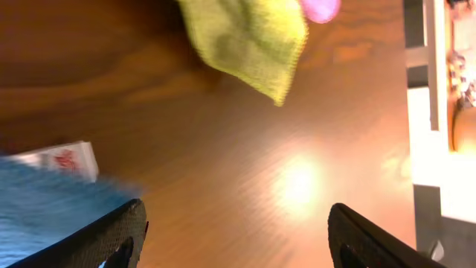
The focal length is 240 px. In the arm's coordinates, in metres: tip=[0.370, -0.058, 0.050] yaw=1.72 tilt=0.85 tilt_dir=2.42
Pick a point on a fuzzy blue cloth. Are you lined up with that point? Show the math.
Fuzzy blue cloth: pixel (52, 203)
Spot straight below the gripper: (166, 198)
Error right in the image ≈ -0.055 m
Error up in the image ≈ 0.004 m
Image right, in the arm's axes = (cos(yaw), sin(yaw)) = (cos(1.72), sin(1.72)) = (-0.149, 0.989)
Image up, in the arm's axes = (-sin(yaw), cos(yaw)) = (-0.989, -0.149)
Move = error right * image right + error up * image up = -0.055 * (-0.149, 0.989) + 0.004 * (-0.989, -0.149) = (0.004, -0.055) m
Target = tip + move = (0.370, -0.058) + (0.004, -0.055) = (0.374, -0.113) m
Length of the move = sqrt(0.004^2 + (-0.055)^2) = 0.055 m
Lined up (within 0.02 m)? 0.055 >= 0.02, so no
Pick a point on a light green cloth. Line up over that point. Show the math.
Light green cloth: pixel (248, 33)
Spot straight below the gripper: (166, 198)
Error right in the image ≈ 0.038 m
Error up in the image ≈ 0.102 m
Image right, in the arm's axes = (cos(yaw), sin(yaw)) = (cos(1.72), sin(1.72)) = (-0.149, 0.989)
Image up, in the arm's axes = (-sin(yaw), cos(yaw)) = (-0.989, -0.149)
Move = error right * image right + error up * image up = 0.038 * (-0.149, 0.989) + 0.102 * (-0.989, -0.149) = (-0.107, 0.022) m
Target = tip + move = (0.370, -0.058) + (-0.107, 0.022) = (0.263, -0.036) m
Length of the move = sqrt((-0.107)^2 + 0.022^2) = 0.109 m
Lined up to begin with (within 0.02 m)? 0.109 >= 0.02, so no
